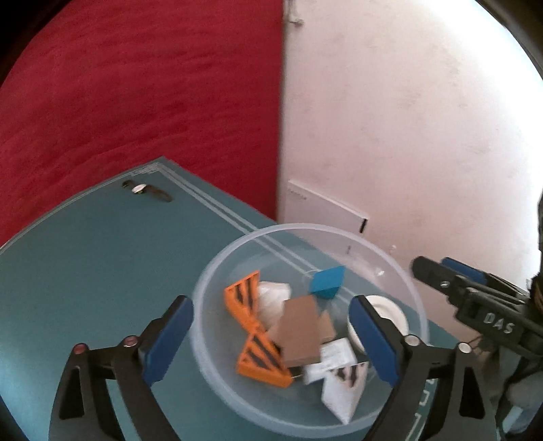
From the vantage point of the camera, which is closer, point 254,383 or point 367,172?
point 254,383

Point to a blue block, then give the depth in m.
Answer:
(327,283), 0.206 m

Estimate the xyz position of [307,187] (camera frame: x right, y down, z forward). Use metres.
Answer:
(0.152, -0.217, 0.873)

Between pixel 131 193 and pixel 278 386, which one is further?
pixel 131 193

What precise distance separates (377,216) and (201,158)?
0.643 meters

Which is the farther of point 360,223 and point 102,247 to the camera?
point 360,223

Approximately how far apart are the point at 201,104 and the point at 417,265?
2.193 feet

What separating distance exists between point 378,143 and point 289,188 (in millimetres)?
464

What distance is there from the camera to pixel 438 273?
0.111m

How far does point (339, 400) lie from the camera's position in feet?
0.362

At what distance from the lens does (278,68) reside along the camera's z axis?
2.045 feet

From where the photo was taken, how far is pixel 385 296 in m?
0.212

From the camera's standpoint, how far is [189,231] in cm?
28.6

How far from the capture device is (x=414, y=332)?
0.513 ft

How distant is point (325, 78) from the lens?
0.571m

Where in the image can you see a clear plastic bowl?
(217, 373)

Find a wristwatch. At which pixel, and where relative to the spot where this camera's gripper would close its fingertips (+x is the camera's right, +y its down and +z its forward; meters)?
(146,188), offset (-0.253, -0.134, 0.228)

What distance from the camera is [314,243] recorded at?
26.2 cm

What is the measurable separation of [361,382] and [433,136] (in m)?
0.643

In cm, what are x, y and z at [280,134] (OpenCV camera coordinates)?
(3.4, -46.1, 84.9)

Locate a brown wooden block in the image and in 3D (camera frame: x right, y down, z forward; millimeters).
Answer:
(300, 331), at (21, 69, 144)
